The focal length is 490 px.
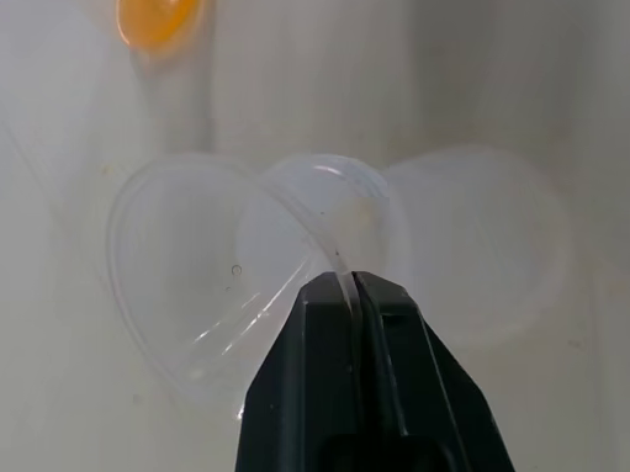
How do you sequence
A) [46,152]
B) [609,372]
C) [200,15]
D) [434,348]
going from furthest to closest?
[46,152] → [200,15] → [609,372] → [434,348]

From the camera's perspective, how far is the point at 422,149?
0.201 m

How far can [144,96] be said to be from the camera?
1.084 feet

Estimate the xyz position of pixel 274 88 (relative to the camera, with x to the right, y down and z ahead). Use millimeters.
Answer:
(-21, -78, 260)

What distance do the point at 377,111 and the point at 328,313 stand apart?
6.32 inches

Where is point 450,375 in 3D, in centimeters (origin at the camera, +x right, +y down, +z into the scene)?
(1.9, 1.9, 6.7)

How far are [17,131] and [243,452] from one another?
0.513 m

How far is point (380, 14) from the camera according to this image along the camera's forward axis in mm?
227

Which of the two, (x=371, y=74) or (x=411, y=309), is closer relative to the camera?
(x=411, y=309)

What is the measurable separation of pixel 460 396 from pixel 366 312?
0.76 inches

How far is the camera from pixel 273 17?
0.269 m

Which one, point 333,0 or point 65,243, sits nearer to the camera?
point 333,0

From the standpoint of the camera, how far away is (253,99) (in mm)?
268

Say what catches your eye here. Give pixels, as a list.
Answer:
- small transparent funnel (211, 292)

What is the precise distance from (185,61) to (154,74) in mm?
30

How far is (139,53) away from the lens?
34.0cm

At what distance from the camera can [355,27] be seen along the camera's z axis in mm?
235

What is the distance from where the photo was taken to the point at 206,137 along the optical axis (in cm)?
28.3
